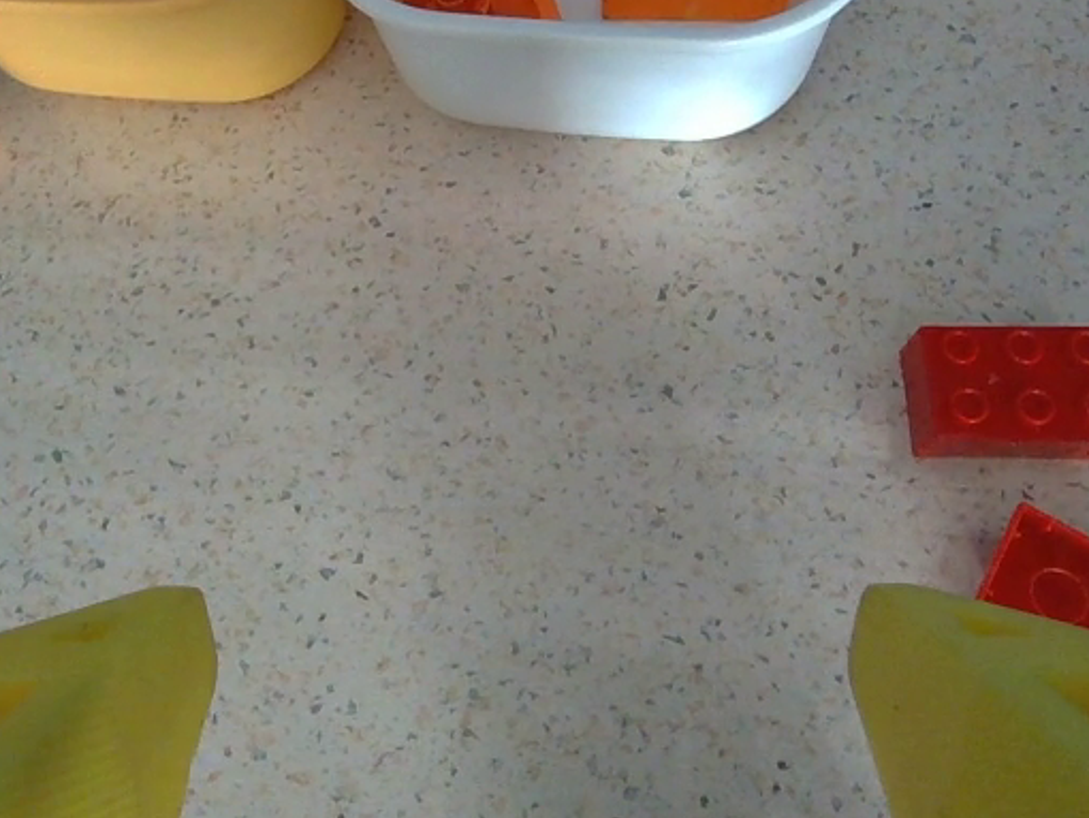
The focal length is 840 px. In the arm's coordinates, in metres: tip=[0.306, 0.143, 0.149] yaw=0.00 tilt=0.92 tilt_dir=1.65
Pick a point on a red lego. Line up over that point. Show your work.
Red lego: pixel (1030, 394)
Going straight down, the gripper lands at: (586, 682)
Gap right in the image ≈ 0.116 m
Gap up in the image ≈ 0.065 m
Image right, in the arm's axes = (cos(yaw), sin(yaw)) = (cos(0.00), sin(0.00)) = (1.000, 0.000)
Image up, in the arm's axes = (-sin(yaw), cos(yaw)) = (0.000, 1.000)
Move = gap right × image right + gap up × image up = 0.116 × (1.000, 0.000) + 0.065 × (0.000, 1.000) = (0.116, 0.065) m
New position = tip + move = (0.306, 0.143) + (0.116, 0.065) = (0.422, 0.208) m
Distance to move = √(0.116² + 0.065²) = 0.133 m
Lined up already (within 0.02 m)? 0.133 ≥ 0.02, so no
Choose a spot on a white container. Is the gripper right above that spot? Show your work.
White container: pixel (584, 75)
Going straight down, the gripper lands at: (586, 682)
Gap right in the image ≈ 0.007 m
Gap up in the image ≈ 0.157 m
Image right, in the arm's axes = (cos(yaw), sin(yaw)) = (cos(0.00), sin(0.00)) = (1.000, 0.000)
Image up, in the arm's axes = (-sin(yaw), cos(yaw)) = (0.000, 1.000)
Move = gap right × image right + gap up × image up = 0.007 × (1.000, 0.000) + 0.157 × (0.000, 1.000) = (0.007, 0.157) m
New position = tip + move = (0.306, 0.143) + (0.007, 0.157) = (0.313, 0.300) m
Distance to move = √(0.007² + 0.157²) = 0.157 m
Lined up (within 0.02 m)? 0.157 ≥ 0.02, so no
